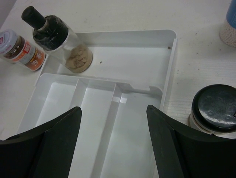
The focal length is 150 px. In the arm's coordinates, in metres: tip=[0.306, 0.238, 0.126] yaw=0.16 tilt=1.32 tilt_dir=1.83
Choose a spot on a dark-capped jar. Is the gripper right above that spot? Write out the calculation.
Dark-capped jar: at (215, 107)
Going straight down, the gripper lands at: (139, 126)
Error right in the picture ~ 0.090 m
Error up in the picture ~ -0.009 m (measured in the arm's xy plane; from this camera angle, the point appears above the landing spot)
Picture right, in the arm's axes = (cos(yaw), sin(yaw)) = (cos(0.16), sin(0.16)) = (0.987, 0.159)
Picture up, in the arm's axes = (-sin(yaw), cos(yaw)) = (-0.159, 0.987)
Move = error right * picture right + error up * picture up = 0.090 * (0.987, 0.159) + (-0.009) * (-0.159, 0.987) = (0.090, 0.005) m
New position = tip + move = (0.306, 0.238) + (0.090, 0.005) = (0.396, 0.243) m
Distance to move = sqrt(0.090**2 + 0.005**2) = 0.090 m
Lined up (within 0.02 m)? 0.090 >= 0.02, so no
